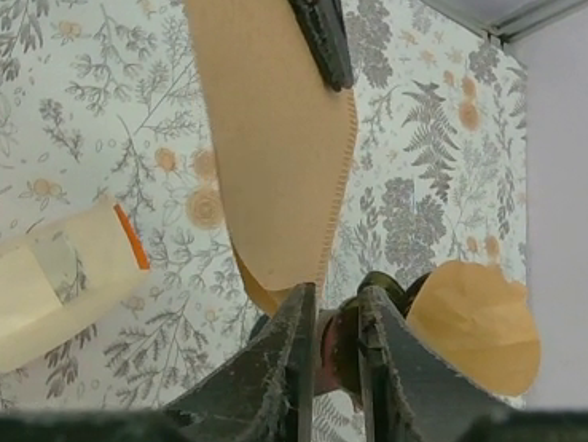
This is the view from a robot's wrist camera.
1. Work out which of pixel (458, 56) and pixel (187, 319) is closer to the camera.
pixel (187, 319)
2. From the camera, how far is pixel (306, 98) (inches)?
approximately 6 in
3. Distance of pixel (545, 158) from the lens (inches)?
approximately 33 in
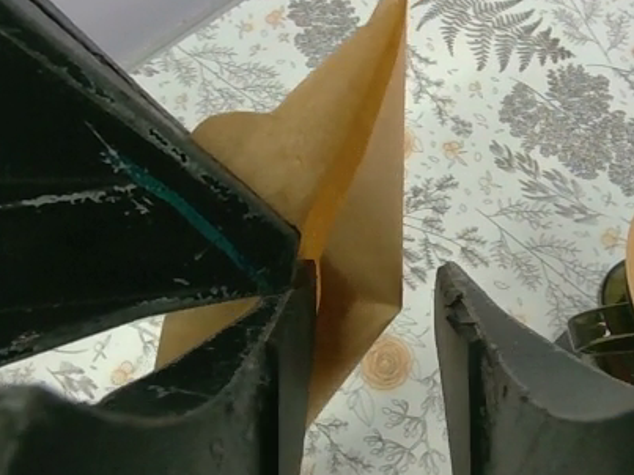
4. Work out which of pixel (261, 276) and pixel (265, 389) is closer to the camera.
pixel (265, 389)
5. From the camera, how far is pixel (145, 43) (inches)?
approximately 24 in
6. Distance of pixel (191, 169) from the lens (inches)?
approximately 4 in
